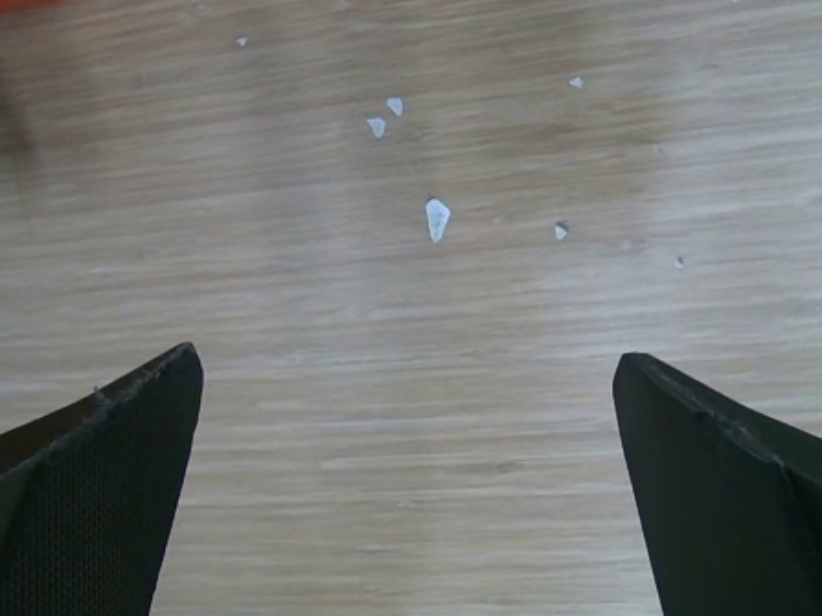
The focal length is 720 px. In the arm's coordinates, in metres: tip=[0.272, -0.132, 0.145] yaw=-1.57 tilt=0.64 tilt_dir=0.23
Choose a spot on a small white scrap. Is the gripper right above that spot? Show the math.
Small white scrap: at (438, 212)
Spot straight below the gripper: (474, 236)
Offset right in the picture ≈ -0.014 m
Offset up in the picture ≈ 0.008 m
Picture right, in the arm's axes = (cos(yaw), sin(yaw)) = (cos(-1.57), sin(-1.57)) = (0.001, -1.000)
Picture up, in the arm's axes = (-sin(yaw), cos(yaw)) = (1.000, 0.001)
Move = offset right × picture right + offset up × picture up = -0.014 × (0.001, -1.000) + 0.008 × (1.000, 0.001) = (0.008, 0.014) m
Goal = tip + move = (0.272, -0.132) + (0.008, 0.014) = (0.280, -0.118) m
Distance to move = √(0.008² + 0.014²) = 0.016 m
Lined up (within 0.02 m)? 0.016 < 0.02, so yes
